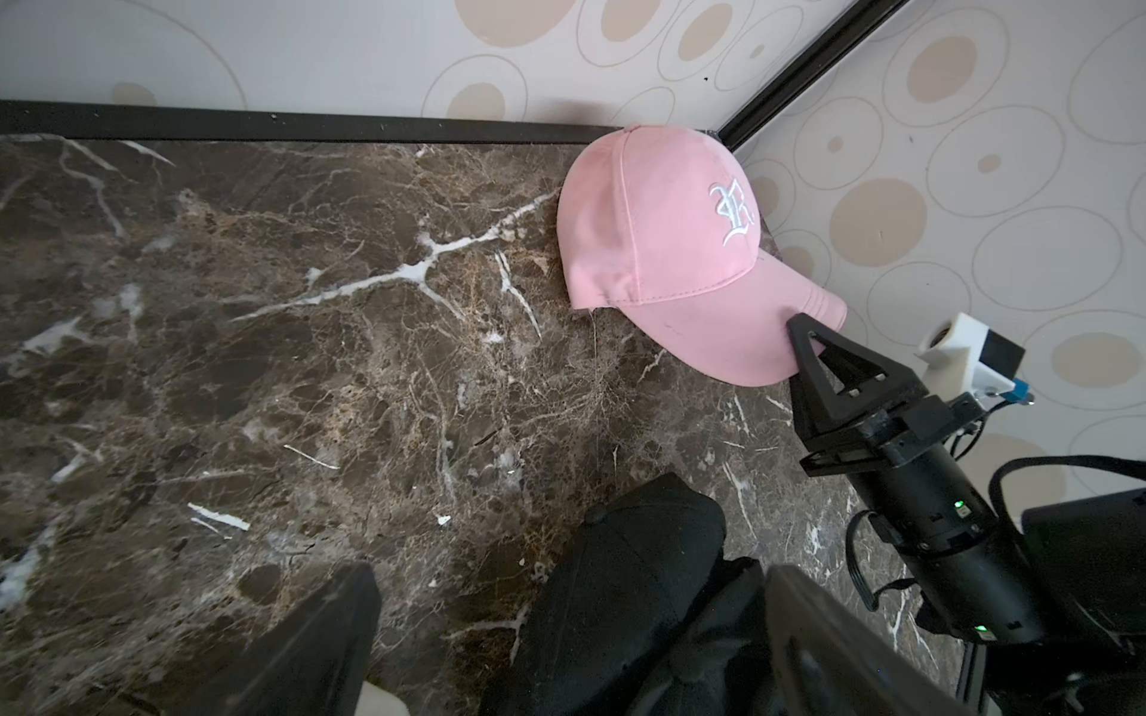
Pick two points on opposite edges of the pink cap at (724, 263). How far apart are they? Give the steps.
Real size ≈ 23.9 cm
Edge pixels: (565, 183), (842, 323)
Size in pixels = √((842 - 565)² + (323 - 183)²) = 310 px
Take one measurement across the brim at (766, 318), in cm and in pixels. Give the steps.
Real size ≈ 13.5 cm
Edge pixels: (672, 354), (833, 294)
Size in pixels = √((833 - 672)² + (354 - 294)²) = 172 px
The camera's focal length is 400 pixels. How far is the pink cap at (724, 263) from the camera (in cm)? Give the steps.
Depth = focal length × real size / size in pixels = 400 × 23.9 / 310 = 30.8 cm
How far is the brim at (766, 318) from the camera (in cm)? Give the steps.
Depth = focal length × real size / size in pixels = 400 × 13.5 / 172 = 31.4 cm
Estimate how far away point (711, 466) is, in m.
0.368
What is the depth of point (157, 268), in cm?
20.1
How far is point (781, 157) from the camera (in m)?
0.594
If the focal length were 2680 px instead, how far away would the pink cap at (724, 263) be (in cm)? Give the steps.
Depth = focal length × real size / size in pixels = 2680 × 23.9 / 310 = 206.6 cm
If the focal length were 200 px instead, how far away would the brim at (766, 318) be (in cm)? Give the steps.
Depth = focal length × real size / size in pixels = 200 × 13.5 / 172 = 15.7 cm
